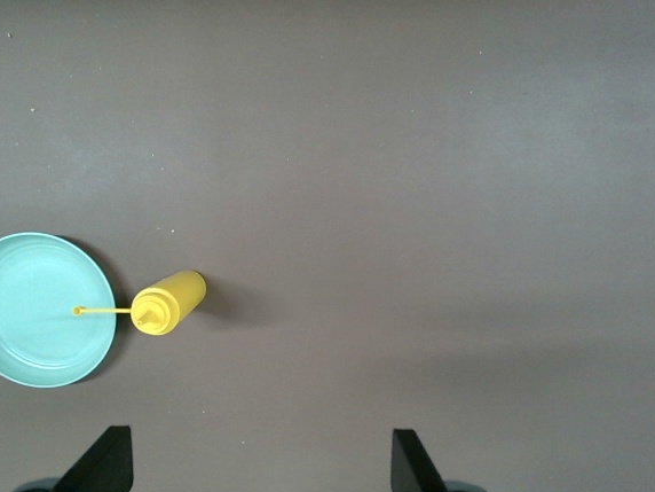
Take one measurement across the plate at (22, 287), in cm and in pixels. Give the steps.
Actual size: about 19.7 cm
Edges: (37, 233), (37, 387)
Apparent size = 387 - 233 = 154 px
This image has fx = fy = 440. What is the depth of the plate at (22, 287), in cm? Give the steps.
Depth = focal length * actual size / apparent size = 440 * 19.7 / 154 = 56.3 cm
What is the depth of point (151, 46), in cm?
52.6
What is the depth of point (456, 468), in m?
0.596
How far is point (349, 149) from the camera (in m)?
0.539
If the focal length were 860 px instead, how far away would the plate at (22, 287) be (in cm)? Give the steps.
Depth = focal length * actual size / apparent size = 860 * 19.7 / 154 = 110.0 cm
